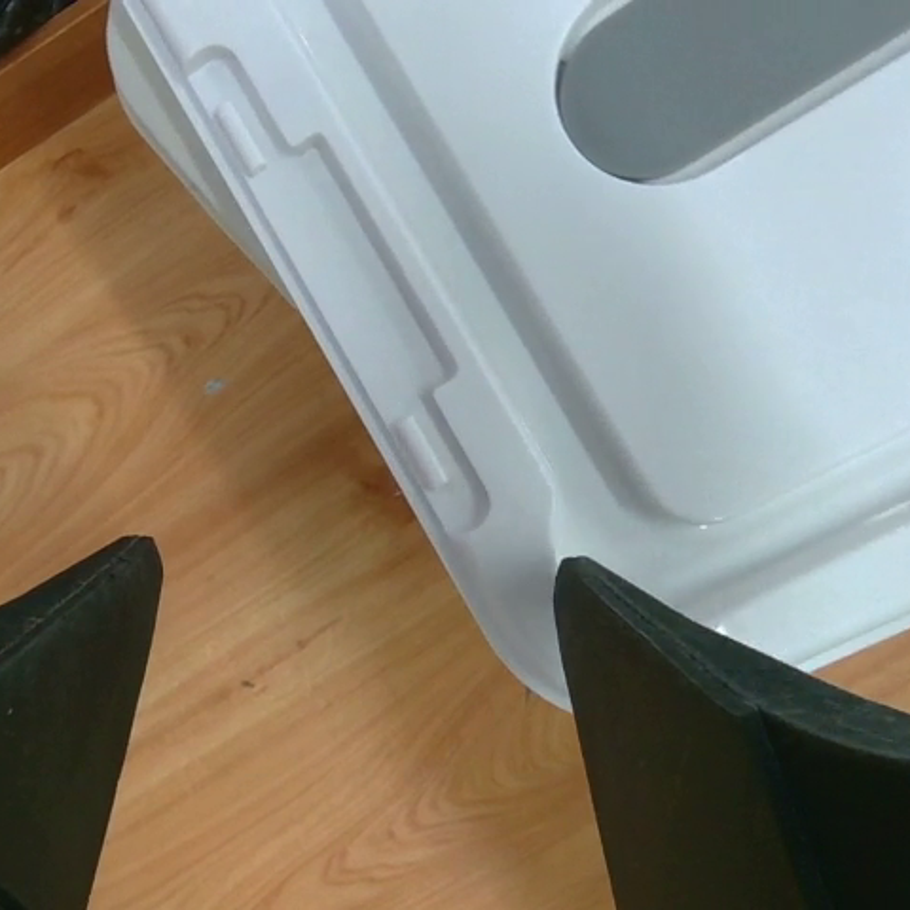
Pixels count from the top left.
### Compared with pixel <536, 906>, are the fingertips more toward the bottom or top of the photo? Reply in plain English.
The fingertips are closer to the top edge than pixel <536, 906>.

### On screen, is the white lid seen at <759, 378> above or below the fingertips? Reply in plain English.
In the photo, the white lid seen at <759, 378> is above the fingertips.

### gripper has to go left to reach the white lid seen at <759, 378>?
no

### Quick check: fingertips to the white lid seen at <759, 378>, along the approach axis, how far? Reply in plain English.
In the gripper's forward direction, the gap from the tips to the white lid seen at <759, 378> measures 0.030 m.

